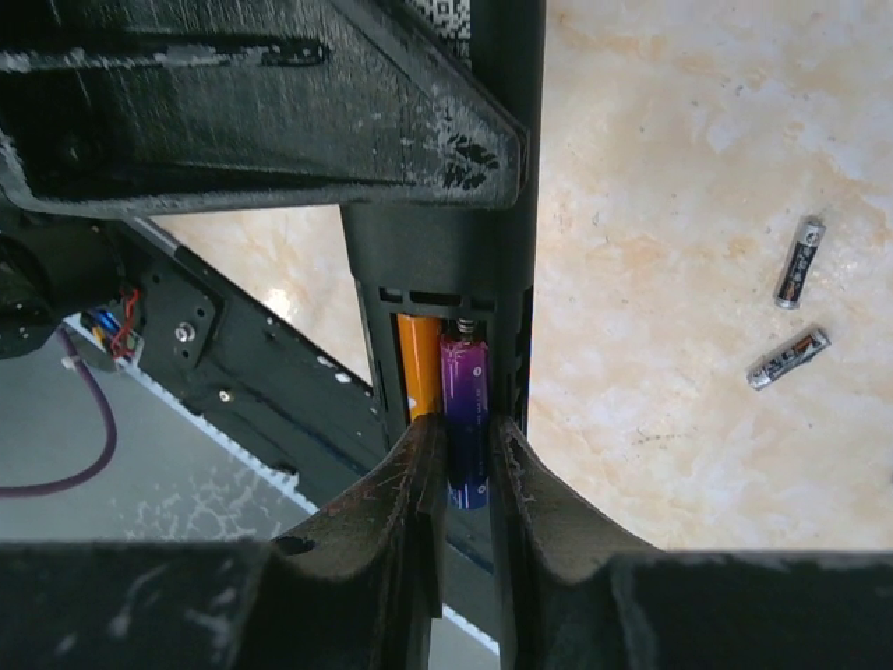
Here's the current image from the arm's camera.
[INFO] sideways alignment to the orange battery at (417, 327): left by 0.4 inches
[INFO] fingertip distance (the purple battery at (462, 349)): 1.1 inches
